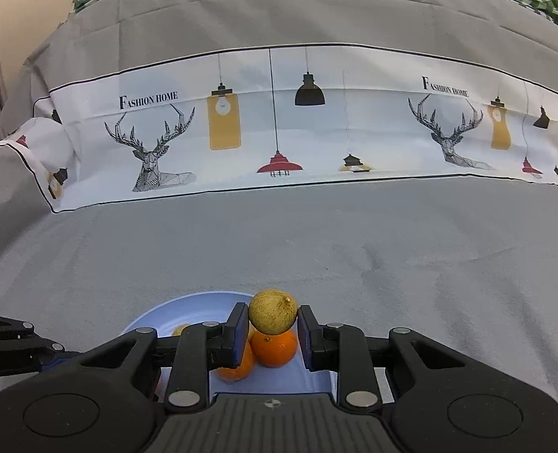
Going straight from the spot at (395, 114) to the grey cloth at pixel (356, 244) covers 0.336 metres.
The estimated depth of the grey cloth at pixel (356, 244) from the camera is 0.365 metres.
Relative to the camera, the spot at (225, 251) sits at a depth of 0.372 metres.
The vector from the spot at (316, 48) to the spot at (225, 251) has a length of 0.418 metres.
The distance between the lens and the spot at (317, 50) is 0.505 metres.
